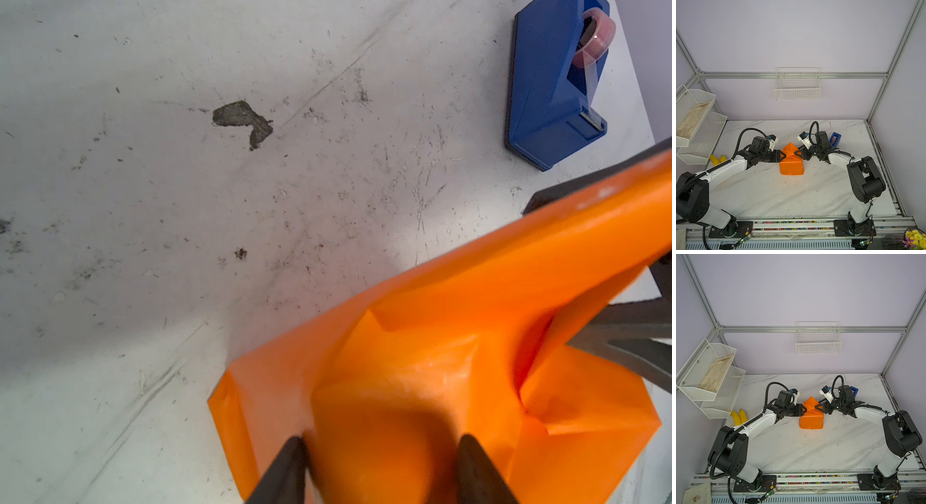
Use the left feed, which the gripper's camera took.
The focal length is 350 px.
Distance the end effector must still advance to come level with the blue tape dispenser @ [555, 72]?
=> 0.273m
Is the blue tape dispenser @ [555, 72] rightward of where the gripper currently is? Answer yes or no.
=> yes
